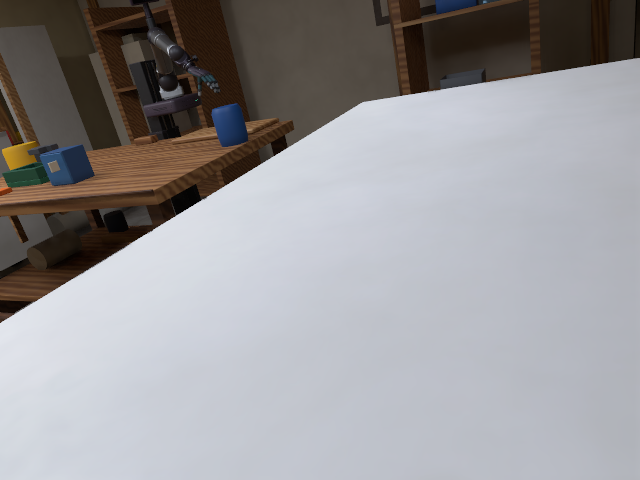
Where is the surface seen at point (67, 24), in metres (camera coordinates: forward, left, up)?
(5.268, 2.803, 2.392)

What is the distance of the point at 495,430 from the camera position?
0.16 m

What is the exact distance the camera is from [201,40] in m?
4.39

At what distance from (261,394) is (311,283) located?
0.10 m

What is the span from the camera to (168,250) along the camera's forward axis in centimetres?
39.0

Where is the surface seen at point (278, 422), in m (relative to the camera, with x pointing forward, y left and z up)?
(0.182, 0.016, -0.070)

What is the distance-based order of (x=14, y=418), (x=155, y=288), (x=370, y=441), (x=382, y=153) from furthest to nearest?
1. (x=382, y=153)
2. (x=155, y=288)
3. (x=14, y=418)
4. (x=370, y=441)

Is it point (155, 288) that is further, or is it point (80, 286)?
point (80, 286)

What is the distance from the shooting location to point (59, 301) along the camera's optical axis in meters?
0.34

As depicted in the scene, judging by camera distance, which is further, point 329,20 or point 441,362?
point 329,20

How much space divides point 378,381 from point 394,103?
0.77m

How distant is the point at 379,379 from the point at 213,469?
71mm

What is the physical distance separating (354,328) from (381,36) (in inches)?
177.83

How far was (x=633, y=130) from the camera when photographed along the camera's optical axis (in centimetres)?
43.0

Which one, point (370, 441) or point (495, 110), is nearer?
point (370, 441)

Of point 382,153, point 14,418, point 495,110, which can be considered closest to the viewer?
point 14,418

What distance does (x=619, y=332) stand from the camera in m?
0.19

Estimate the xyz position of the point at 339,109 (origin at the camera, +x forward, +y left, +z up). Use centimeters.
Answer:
(474.2, -19.5, 130.4)

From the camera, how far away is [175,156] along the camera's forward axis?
6.870 ft

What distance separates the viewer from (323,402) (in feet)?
0.61

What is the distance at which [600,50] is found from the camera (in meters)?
3.69

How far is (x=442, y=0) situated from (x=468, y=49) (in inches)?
32.26

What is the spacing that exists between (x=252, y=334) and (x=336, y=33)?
4.64 metres
